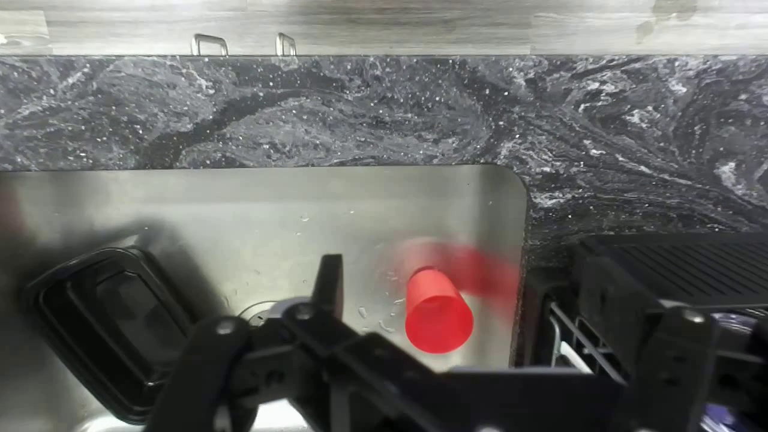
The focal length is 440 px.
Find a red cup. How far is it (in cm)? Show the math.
Position in the image: (439, 315)
Edges: (439, 270), (439, 354)
Span in pixels = 354 - 270 = 84 px
Actual span: about 10.0 cm
Depth = focal length * actual span / span in pixels = 440 * 10.0 / 84 = 52.4 cm
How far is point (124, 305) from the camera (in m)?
0.549
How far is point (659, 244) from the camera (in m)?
0.368
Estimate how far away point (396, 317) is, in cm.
58.4
